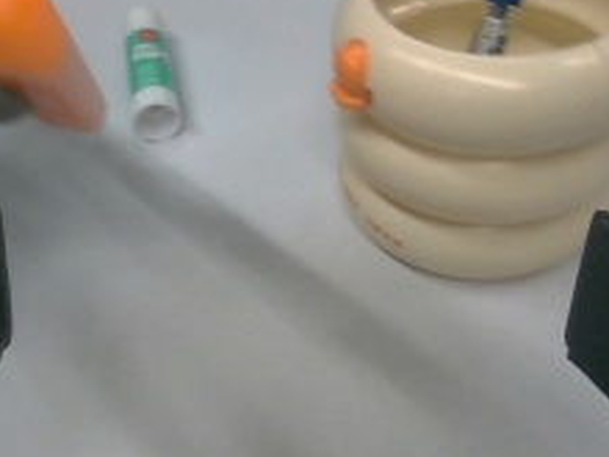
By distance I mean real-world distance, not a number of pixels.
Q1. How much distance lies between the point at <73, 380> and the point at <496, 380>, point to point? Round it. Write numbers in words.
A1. fifteen centimetres

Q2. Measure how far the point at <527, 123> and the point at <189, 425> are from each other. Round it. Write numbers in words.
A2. fifteen centimetres

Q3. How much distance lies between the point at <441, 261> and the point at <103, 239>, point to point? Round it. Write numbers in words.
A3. fifteen centimetres

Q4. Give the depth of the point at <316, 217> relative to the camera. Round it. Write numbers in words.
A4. twenty-seven centimetres

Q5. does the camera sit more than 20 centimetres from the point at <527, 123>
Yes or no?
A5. no

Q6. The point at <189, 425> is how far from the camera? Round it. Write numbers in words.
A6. twenty-one centimetres

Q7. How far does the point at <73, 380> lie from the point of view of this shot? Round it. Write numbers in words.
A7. twenty-three centimetres

